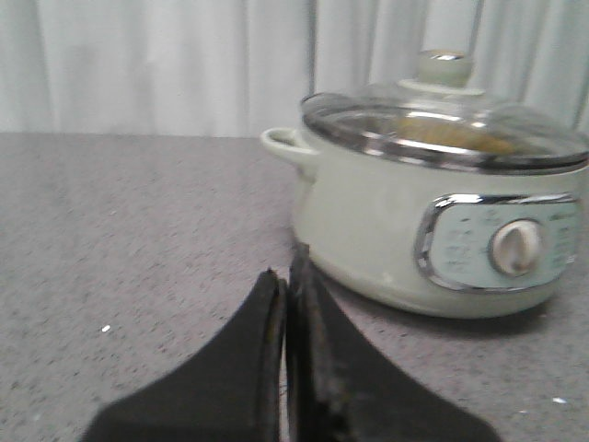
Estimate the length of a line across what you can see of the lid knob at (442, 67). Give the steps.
Actual size: about 4.3 cm
Edge pixels: (418, 64), (471, 71)
Size in pixels = sqrt((471 - 418)^2 + (71 - 64)^2) = 53 px
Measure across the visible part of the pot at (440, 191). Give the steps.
Actual size: about 20.5 cm
Edge pixels: (400, 82), (490, 316)
Size in pixels = sqrt((490 - 400)^2 + (316 - 82)^2) = 251 px
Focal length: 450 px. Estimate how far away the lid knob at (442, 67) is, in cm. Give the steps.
Depth = focal length * actual size / size in pixels = 450 * 4.3 / 53 = 36.5 cm
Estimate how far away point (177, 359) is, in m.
0.31
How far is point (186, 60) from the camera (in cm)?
75.2
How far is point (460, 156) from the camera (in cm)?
29.0
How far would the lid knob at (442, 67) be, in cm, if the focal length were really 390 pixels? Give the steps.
Depth = focal length * actual size / size in pixels = 390 * 4.3 / 53 = 31.6 cm
